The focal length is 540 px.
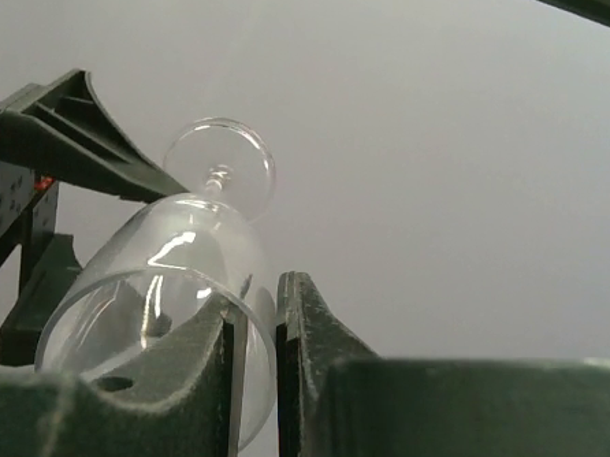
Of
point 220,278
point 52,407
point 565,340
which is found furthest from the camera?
point 565,340

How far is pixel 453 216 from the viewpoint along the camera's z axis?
63.0cm

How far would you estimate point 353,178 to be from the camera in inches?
25.88

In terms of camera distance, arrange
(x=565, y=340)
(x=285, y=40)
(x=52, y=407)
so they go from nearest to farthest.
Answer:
(x=52, y=407)
(x=565, y=340)
(x=285, y=40)

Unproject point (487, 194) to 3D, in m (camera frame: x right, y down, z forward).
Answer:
(0.211, -0.039, 0.625)

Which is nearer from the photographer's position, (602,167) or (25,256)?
(25,256)

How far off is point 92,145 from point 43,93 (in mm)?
33

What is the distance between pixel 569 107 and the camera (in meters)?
0.619

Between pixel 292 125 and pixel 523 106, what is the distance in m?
0.276

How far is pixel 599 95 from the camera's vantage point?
0.614 metres

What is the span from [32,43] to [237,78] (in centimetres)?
31.2

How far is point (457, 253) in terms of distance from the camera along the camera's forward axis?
0.624m

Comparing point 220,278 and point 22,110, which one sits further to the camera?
point 22,110

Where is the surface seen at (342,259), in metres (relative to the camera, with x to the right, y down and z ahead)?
(0.045, 0.037, 0.648)

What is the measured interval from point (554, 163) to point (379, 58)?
24.2 centimetres

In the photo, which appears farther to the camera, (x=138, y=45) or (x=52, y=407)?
(x=138, y=45)

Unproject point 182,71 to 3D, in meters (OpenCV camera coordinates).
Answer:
(-0.164, -0.209, 0.711)

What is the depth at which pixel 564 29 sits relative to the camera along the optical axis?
629 millimetres

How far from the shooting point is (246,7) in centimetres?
70.7

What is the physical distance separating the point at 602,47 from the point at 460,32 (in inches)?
6.34

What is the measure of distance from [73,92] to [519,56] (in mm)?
536

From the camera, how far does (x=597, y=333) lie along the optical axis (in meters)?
0.587

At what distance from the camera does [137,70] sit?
72.1 cm
